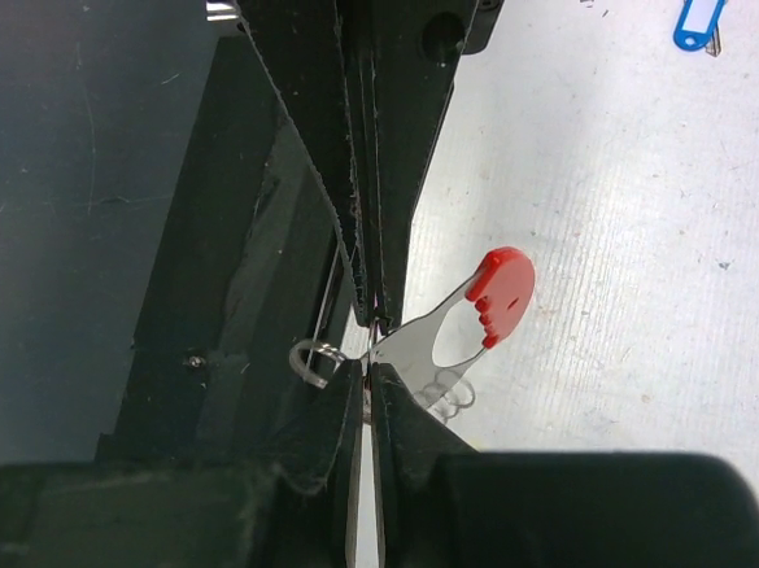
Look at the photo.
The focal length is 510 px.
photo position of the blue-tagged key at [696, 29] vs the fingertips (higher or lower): Higher.
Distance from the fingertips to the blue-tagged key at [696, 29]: 34.1 cm.
